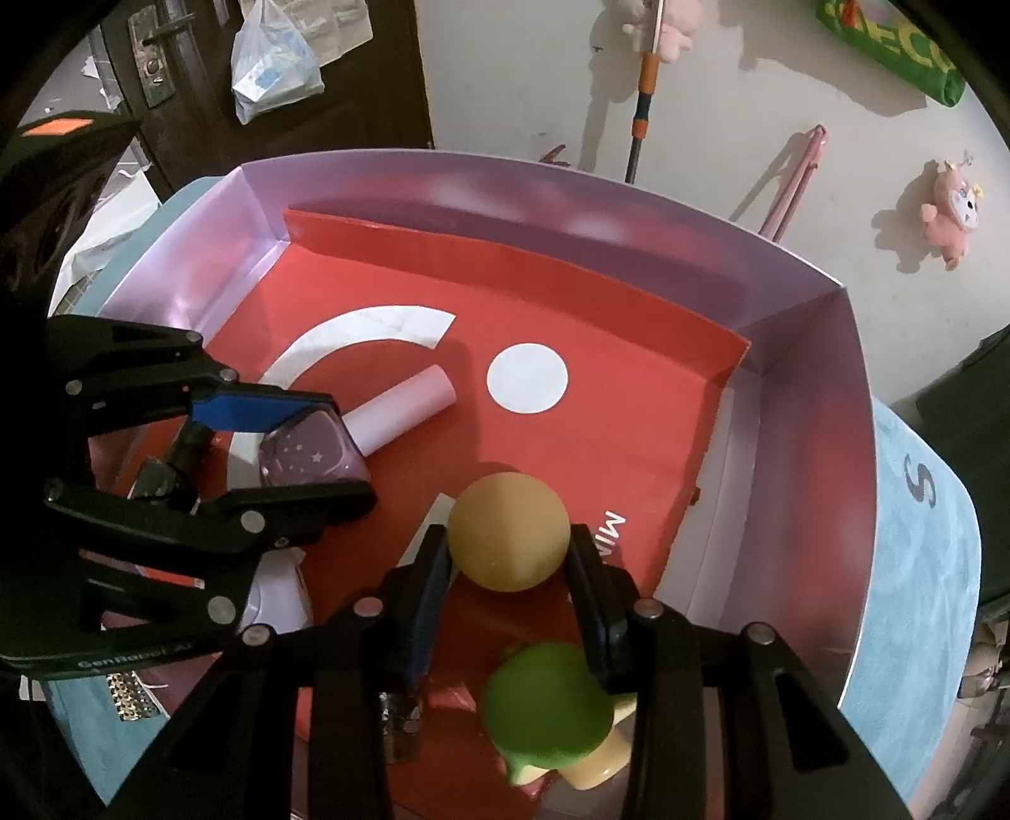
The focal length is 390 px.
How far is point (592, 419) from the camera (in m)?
0.145
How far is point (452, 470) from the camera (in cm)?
14.2
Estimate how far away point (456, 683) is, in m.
0.110
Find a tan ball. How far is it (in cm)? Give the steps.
Pixel: (506, 530)
Opposite edges: (447, 532), (569, 532)
Size in the image = 569 - 447 = 122 px
Actual size ≈ 3.8 cm
Depth = focal length · actual size / size in the image = 390 · 3.8 / 122 = 12.1 cm
